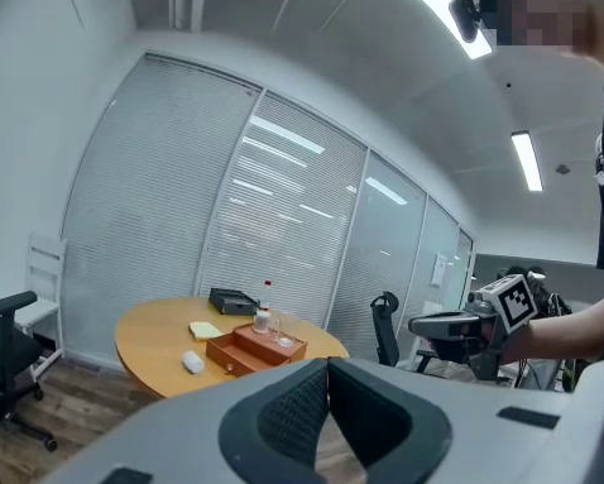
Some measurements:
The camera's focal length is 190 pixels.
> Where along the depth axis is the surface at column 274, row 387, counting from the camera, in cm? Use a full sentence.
From the viewpoint of this photo, the surface at column 274, row 387 is 7 cm away.
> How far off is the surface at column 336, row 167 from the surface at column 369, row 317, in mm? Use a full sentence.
Between the surface at column 369, row 317 and the surface at column 336, row 167, the distance is 1526 mm.
